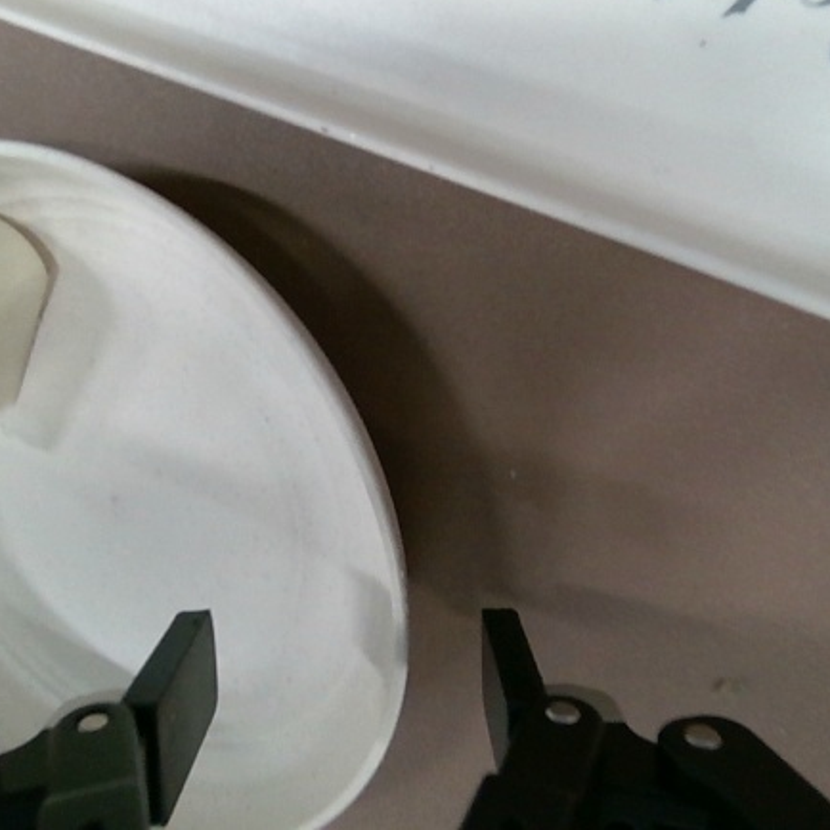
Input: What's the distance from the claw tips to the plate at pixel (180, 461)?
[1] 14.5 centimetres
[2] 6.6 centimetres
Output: 2
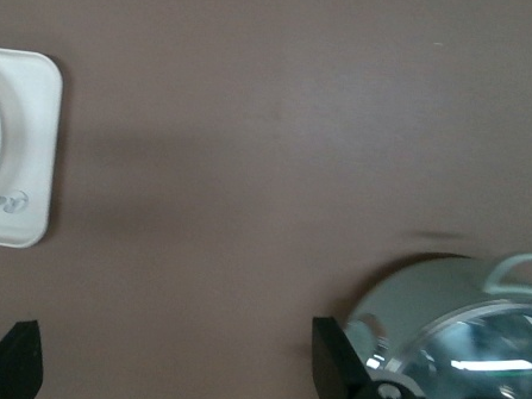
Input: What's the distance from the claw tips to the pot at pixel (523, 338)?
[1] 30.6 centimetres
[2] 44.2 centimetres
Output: 2
